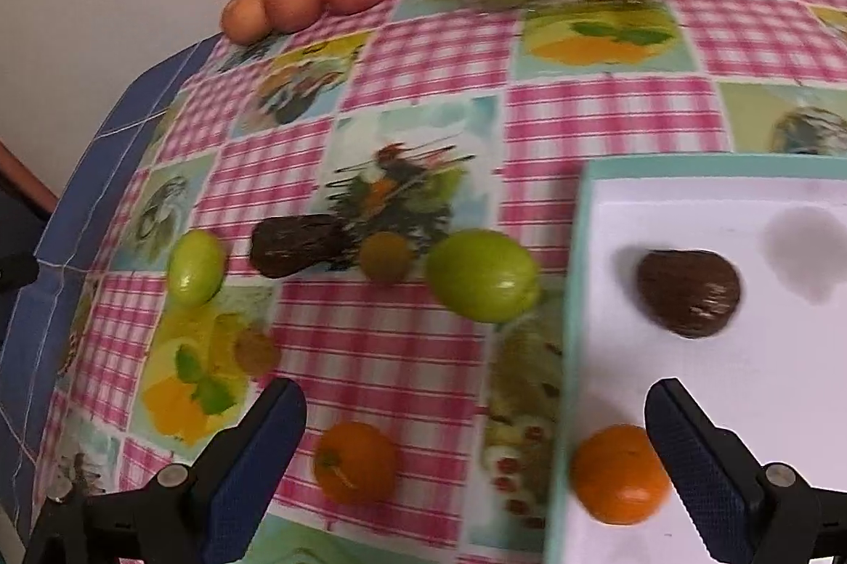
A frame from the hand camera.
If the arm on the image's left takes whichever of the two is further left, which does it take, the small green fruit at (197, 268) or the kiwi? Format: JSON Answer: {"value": "the small green fruit"}
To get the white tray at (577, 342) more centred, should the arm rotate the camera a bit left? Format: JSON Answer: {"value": "no"}
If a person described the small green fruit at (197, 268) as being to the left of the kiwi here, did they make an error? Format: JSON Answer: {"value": "no"}
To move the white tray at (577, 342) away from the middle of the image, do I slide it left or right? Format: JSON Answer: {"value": "right"}
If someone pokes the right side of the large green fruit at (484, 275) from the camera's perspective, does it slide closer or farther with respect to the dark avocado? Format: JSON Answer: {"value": "closer"}
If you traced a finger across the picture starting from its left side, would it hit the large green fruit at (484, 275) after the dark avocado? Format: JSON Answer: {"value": "yes"}
